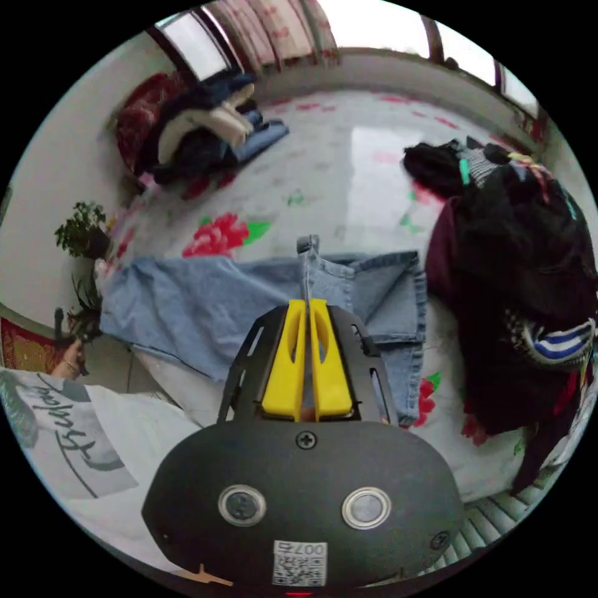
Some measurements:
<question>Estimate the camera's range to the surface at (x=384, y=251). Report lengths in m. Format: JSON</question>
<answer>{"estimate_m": 0.251}</answer>
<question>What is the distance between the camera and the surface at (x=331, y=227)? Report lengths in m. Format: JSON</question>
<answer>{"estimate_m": 0.283}</answer>
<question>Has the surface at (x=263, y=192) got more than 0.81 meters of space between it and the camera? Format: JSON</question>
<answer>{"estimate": false}</answer>
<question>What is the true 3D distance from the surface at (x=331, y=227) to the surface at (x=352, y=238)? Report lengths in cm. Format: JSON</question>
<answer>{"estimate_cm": 4.3}</answer>
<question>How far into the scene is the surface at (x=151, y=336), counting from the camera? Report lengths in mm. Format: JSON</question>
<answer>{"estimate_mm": 304}</answer>
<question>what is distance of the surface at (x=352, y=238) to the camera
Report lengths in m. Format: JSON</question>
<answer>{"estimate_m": 0.269}</answer>
